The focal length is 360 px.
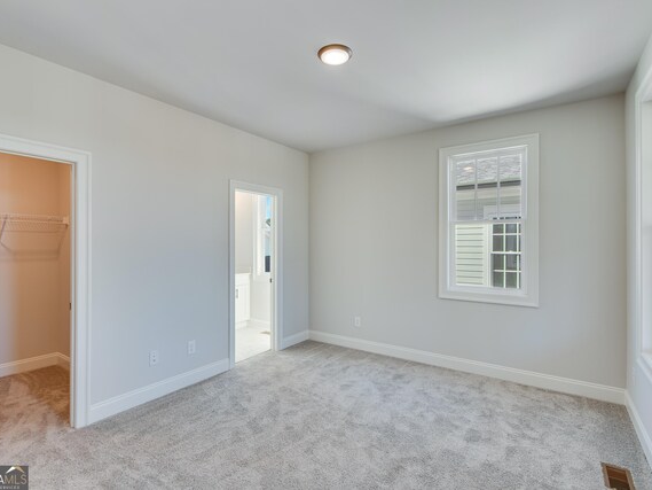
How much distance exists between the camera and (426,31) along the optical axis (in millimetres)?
2195

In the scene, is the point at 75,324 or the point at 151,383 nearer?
the point at 75,324

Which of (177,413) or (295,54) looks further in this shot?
(177,413)

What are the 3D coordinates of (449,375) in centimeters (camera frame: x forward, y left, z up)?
(378, -130, -137)

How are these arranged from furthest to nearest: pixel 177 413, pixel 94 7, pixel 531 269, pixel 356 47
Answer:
pixel 531 269
pixel 177 413
pixel 356 47
pixel 94 7

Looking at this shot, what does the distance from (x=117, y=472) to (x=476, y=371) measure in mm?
3311

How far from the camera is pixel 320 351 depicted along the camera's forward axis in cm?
459

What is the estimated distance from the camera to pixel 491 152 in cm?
378

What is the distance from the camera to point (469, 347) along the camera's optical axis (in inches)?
153

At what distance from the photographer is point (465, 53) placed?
2.46m

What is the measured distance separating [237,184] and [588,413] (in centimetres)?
388

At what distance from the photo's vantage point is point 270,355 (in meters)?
4.45

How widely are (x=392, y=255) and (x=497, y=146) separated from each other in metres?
1.65

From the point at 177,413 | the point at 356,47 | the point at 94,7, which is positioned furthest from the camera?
the point at 177,413

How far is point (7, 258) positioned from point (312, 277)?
3478 millimetres

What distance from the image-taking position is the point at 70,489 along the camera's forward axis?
200cm

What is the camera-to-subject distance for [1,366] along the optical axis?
367cm

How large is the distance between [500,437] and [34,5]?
3.95 m

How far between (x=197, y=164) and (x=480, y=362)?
11.7 feet

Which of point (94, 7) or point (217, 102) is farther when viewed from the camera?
point (217, 102)

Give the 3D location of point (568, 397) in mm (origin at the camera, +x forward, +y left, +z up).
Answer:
(3240, -2180, -1369)

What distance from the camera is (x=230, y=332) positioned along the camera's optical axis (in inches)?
156

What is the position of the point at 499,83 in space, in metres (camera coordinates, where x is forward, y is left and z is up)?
(2.92, -1.40, 1.31)
